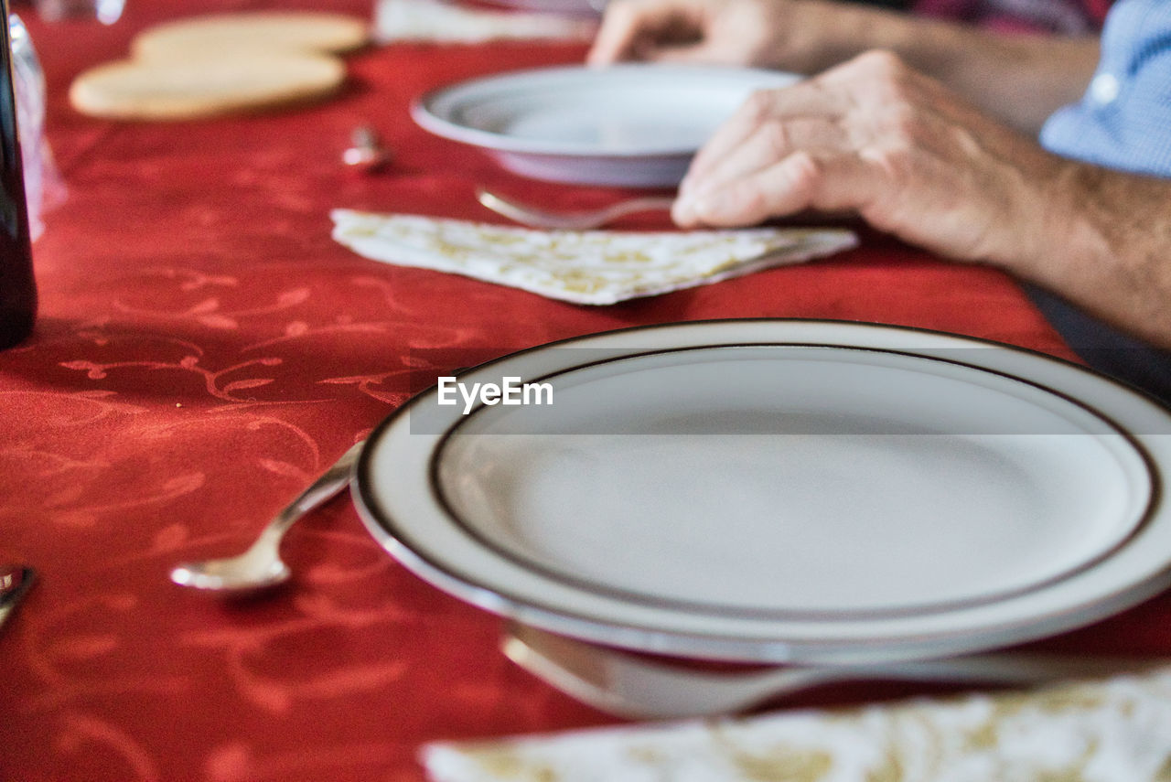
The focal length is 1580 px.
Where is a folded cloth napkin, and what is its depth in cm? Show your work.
Pixel: (582, 255)
Edge pixels: (337, 238), (853, 245)
Span in the image = √((853 − 337)² + (245 − 238)²) = 516 px
Real span ≈ 22.7 cm
Distance = focal length × real span ÷ span in the image = 1580 × 22.7 ÷ 516 = 69.5 cm
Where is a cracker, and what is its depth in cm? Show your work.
Pixel: (205, 84)
Edge pixels: (69, 96), (343, 72)
Span in the image = √((343 − 69)² + (96 − 72)²) = 275 px
Real span ≈ 17.7 cm
Distance = focal length × real span ÷ span in the image = 1580 × 17.7 ÷ 275 = 101.7 cm
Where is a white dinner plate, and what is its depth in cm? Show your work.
Pixel: (594, 117)
Edge pixels: (422, 124), (794, 79)
Span in the image = √((794 − 422)² + (124 − 79)²) = 375 px
Real span ≈ 21.8 cm
Distance = focal length × real span ÷ span in the image = 1580 × 21.8 ÷ 375 = 91.9 cm
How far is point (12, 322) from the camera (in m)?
0.62
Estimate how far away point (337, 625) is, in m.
0.47
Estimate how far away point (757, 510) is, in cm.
49.6
